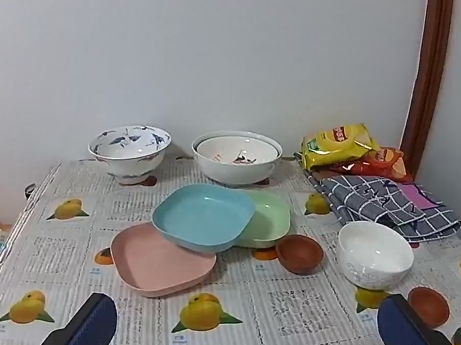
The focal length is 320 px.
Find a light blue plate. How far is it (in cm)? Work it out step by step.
Position in the image: (200, 217)
Opposite edges: (156, 207), (245, 227)
Size in the image = sqrt((245 - 156)^2 + (227 - 207)^2) = 91 px
Physical size: about 14.1 cm
Depth = focal length * physical size / size in the image = 320 * 14.1 / 91 = 49.6 cm
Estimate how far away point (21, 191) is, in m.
0.700
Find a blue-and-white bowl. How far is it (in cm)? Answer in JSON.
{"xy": [141, 143], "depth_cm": 68.7}
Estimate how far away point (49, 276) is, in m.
0.388
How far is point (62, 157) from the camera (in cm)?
68.6
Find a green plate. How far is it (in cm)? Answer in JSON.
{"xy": [268, 223], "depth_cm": 55.0}
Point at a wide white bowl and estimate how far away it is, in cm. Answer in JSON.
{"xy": [373, 256], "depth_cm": 46.9}
